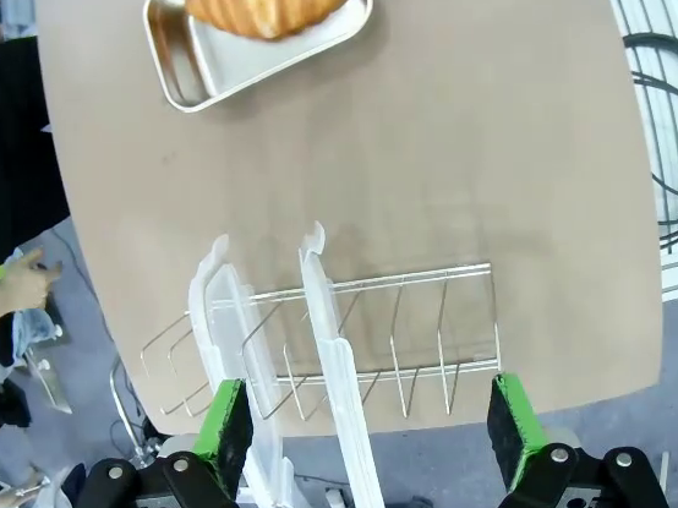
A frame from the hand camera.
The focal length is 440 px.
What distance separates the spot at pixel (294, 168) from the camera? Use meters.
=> 0.378 m
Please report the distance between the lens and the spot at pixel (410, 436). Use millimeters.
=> 1465 mm
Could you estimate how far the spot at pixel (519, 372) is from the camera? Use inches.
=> 14.5 in
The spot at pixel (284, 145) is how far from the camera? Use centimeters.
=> 37.4 cm
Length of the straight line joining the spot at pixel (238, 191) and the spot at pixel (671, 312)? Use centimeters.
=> 129.2 cm
